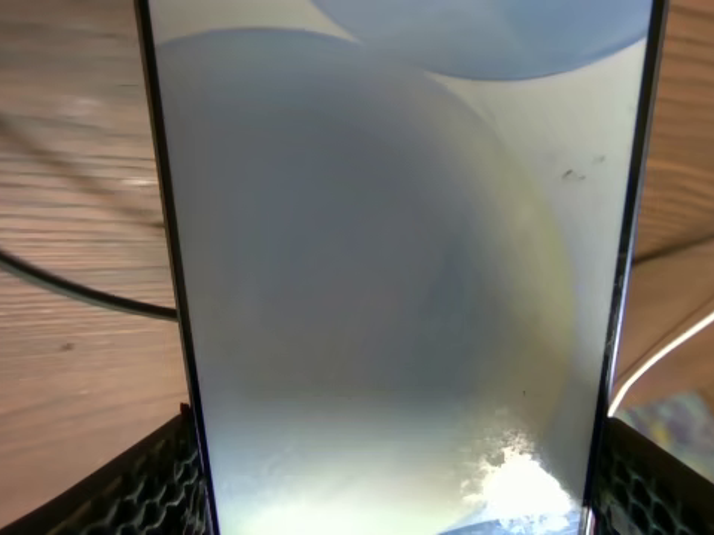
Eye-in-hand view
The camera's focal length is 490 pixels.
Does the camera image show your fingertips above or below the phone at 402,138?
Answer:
Below.
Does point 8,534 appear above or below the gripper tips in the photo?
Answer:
Below.
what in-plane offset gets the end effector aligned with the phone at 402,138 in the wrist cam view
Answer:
Right by 0.1 cm, up by 5.8 cm.
